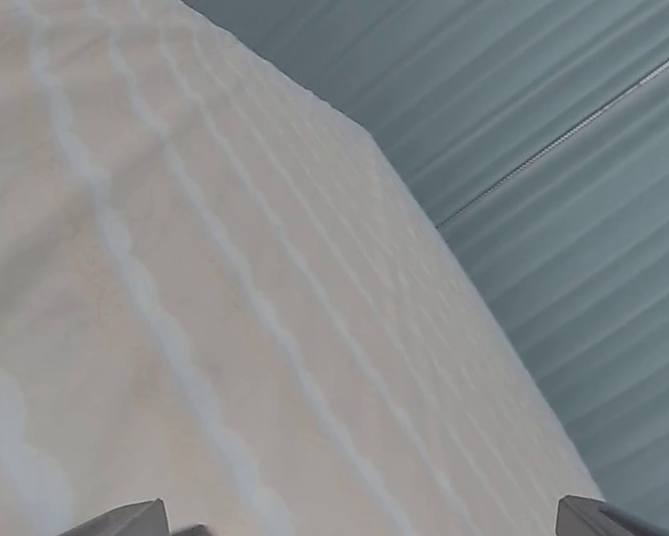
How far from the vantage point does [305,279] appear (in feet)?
0.996

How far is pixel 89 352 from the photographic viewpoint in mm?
135

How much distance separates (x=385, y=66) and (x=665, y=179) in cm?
99.4

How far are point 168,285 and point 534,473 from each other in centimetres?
52.8

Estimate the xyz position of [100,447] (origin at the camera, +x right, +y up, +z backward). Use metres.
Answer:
(-0.075, -0.055, -0.117)

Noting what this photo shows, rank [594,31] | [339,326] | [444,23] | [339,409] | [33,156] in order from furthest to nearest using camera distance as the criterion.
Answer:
[444,23] → [594,31] → [339,326] → [339,409] → [33,156]

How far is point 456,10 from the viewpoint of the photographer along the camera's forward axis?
1287mm

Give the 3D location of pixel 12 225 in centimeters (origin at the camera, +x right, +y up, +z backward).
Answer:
(-12.0, 1.8, -13.6)

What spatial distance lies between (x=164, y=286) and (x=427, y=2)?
5.009ft

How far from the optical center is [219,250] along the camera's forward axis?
23.9 cm

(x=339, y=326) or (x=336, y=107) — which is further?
(x=336, y=107)

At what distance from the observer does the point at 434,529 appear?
0.751 ft

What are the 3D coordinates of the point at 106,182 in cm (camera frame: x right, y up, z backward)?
(-11.2, 4.3, -19.3)

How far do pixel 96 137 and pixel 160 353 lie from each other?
0.416 feet

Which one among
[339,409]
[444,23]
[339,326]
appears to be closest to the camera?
[339,409]

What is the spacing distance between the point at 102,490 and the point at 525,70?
1481mm

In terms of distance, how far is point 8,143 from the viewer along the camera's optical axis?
153mm

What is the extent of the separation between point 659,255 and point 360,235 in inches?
45.29

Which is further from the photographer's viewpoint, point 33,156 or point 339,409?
point 339,409

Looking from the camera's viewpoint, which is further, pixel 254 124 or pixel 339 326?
pixel 254 124

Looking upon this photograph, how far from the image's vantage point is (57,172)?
0.169 m

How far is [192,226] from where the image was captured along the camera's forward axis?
0.231 m

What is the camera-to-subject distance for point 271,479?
0.163 meters
